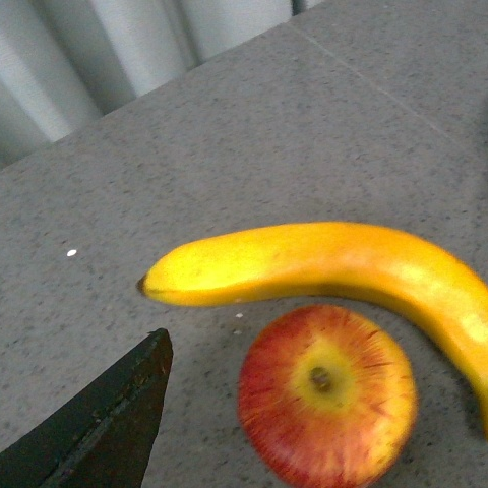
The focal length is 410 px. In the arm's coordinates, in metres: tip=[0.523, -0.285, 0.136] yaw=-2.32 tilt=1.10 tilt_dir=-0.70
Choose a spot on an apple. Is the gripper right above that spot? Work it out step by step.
Apple: at (325, 395)
Going straight down, the gripper lands at: (332, 382)
Gap right in the image ~ -0.003 m
Gap up in the image ~ -0.004 m
Image right, in the arm's axes = (cos(yaw), sin(yaw)) = (cos(-2.32), sin(-2.32)) = (-0.681, -0.732)
Image up, in the arm's axes = (-sin(yaw), cos(yaw)) = (0.732, -0.681)
Move = gap right * image right + gap up * image up = -0.003 * (-0.681, -0.732) + (-0.004) * (0.732, -0.681) = (-0.001, 0.005) m
Target = tip + move = (0.523, -0.285) + (-0.001, 0.005) = (0.522, -0.280) m
Distance to move = sqrt((-0.001)**2 + 0.005**2) = 0.005 m
Lined up (within 0.02 m)? 0.005 < 0.02, so yes
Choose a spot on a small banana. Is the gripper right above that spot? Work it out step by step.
Small banana: at (349, 267)
Going straight down, the gripper lands at: (332, 382)
Gap right in the image ~ 0.010 m
Gap up in the image ~ 0.060 m
Image right, in the arm's axes = (cos(yaw), sin(yaw)) = (cos(-2.32), sin(-2.32)) = (-0.681, -0.732)
Image up, in the arm's axes = (-sin(yaw), cos(yaw)) = (0.732, -0.681)
Move = gap right * image right + gap up * image up = 0.010 * (-0.681, -0.732) + 0.060 * (0.732, -0.681) = (0.037, -0.048) m
Target = tip + move = (0.523, -0.285) + (0.037, -0.048) = (0.560, -0.333) m
Distance to move = sqrt(0.037**2 + (-0.048)**2) = 0.061 m
Lined up (within 0.02 m)? 0.061 >= 0.02, so no
